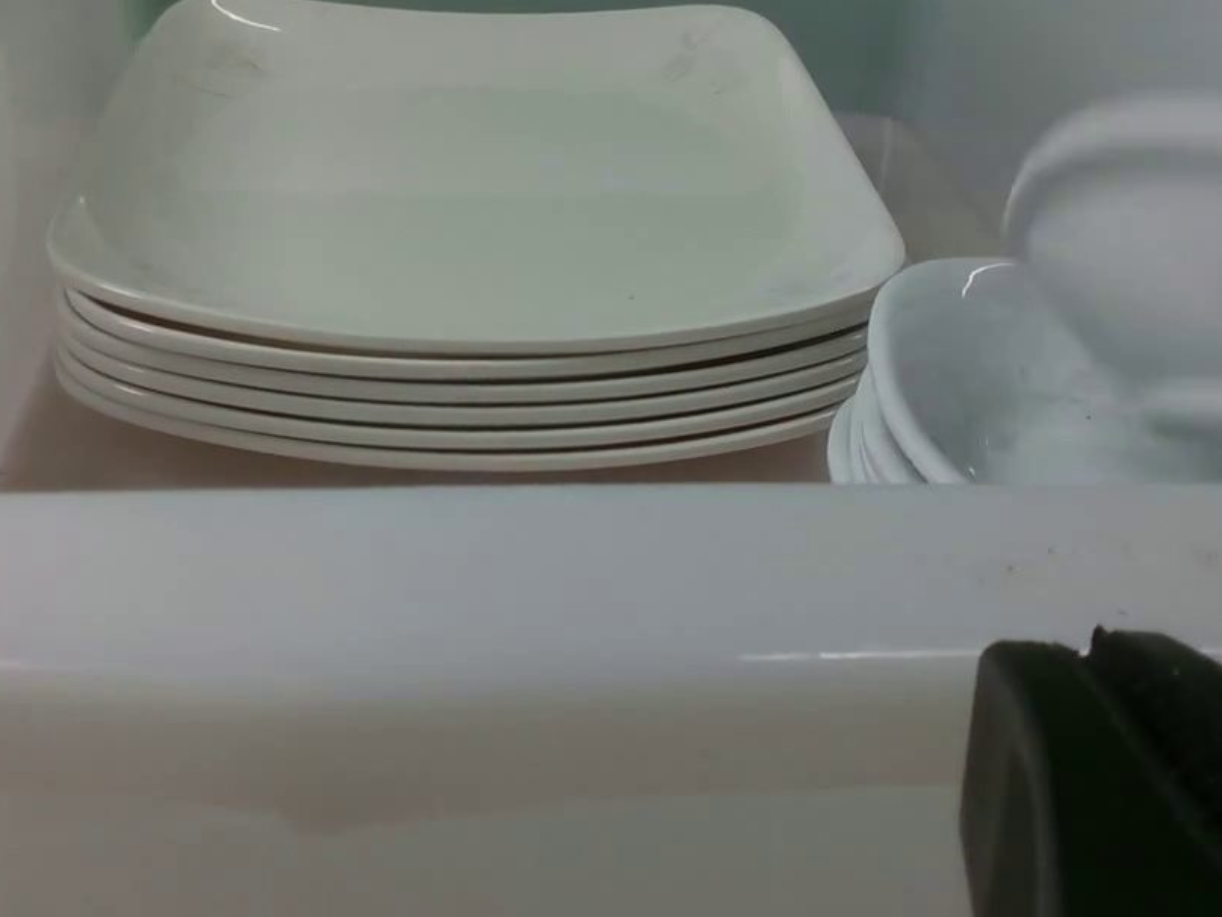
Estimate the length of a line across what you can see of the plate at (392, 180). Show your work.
Physical size ~ 23.8 cm
Edge pixels: (81, 166), (875, 189)
Apparent size = sqrt((875 - 81)**2 + (189 - 166)**2) = 794 px
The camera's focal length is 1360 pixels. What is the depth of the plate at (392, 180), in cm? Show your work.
Depth = focal length * physical size / apparent size = 1360 * 23.8 / 794 = 40.8 cm
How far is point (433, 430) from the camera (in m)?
0.345
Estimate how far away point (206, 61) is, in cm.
48.4
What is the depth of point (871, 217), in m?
0.405
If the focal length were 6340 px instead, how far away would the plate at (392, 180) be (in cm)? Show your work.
Depth = focal length * physical size / apparent size = 6340 * 23.8 / 794 = 190.0 cm
